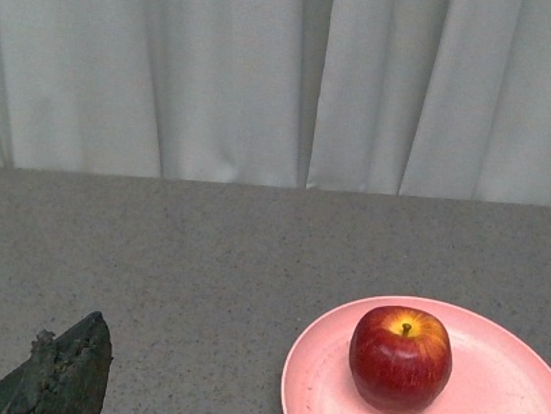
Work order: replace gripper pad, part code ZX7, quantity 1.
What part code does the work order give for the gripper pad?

The part code for the gripper pad is ZX7.

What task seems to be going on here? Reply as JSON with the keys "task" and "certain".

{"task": "picking up an apple from a plate or placing it there", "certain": false}

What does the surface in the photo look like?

It is a grey, finely speckled surface, like a countertop or table.

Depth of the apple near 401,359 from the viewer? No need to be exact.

Measured from the camera, the apple near 401,359 is 38 cm away.

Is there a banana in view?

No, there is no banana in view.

